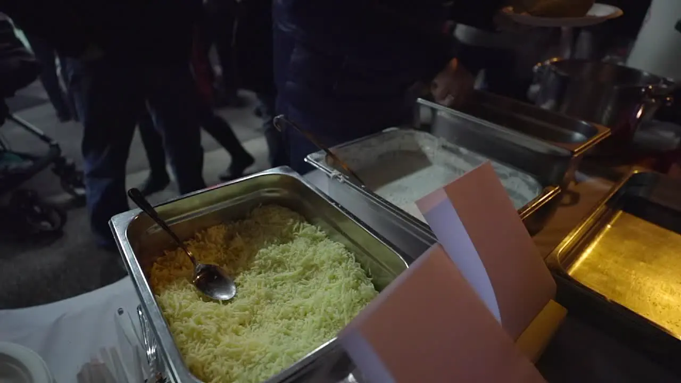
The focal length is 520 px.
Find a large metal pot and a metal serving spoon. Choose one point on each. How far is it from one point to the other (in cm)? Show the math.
Large metal pot: pixel (602, 96), depth ≈ 105.0 cm
Metal serving spoon: pixel (201, 271), depth ≈ 73.2 cm
Offset across the image ≈ 79.1 cm
Depth offset = 105.0 − 73.2 = 31.8 cm
Distance = √(offset across the image² + depth offset²) = √(79.1² + 31.8²) = 85.3 cm
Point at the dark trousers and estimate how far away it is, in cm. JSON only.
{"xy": [118, 123], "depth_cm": 162.3}
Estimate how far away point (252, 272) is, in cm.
76.6
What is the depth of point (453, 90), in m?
1.153
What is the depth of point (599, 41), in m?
1.868
